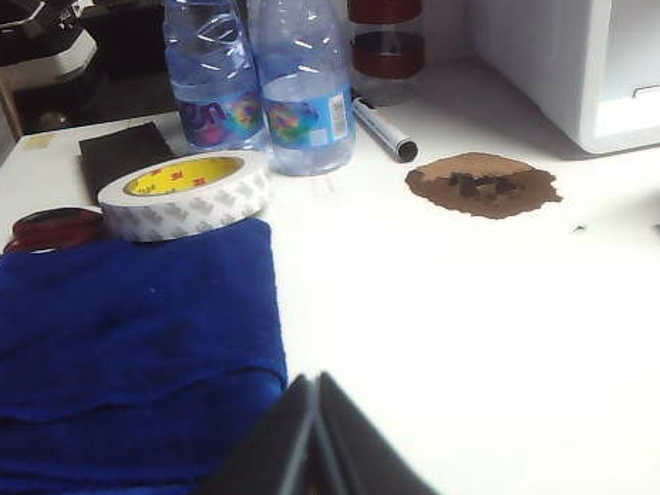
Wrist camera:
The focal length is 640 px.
Distance of point [245, 178] from the lens?
Answer:
16.7 inches
What's the straight distance from point [275, 349] over to point [383, 137]?
Answer:
10.0 inches
Which object, point [320, 97] or point [275, 349], has more distance to the camera?
Answer:
Point [320, 97]
Point [656, 288]: more than 20 inches from the lens or not?
Answer:
No
Assess if point [383, 137] is at a larger distance from the camera than point [544, 285].
Answer:
Yes
